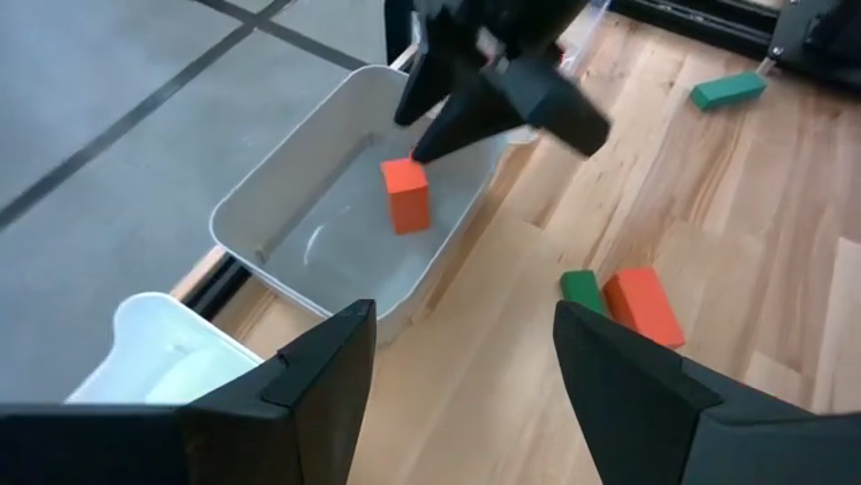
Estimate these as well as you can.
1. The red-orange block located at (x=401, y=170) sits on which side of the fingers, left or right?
left
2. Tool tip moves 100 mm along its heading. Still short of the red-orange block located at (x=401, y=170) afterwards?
Yes
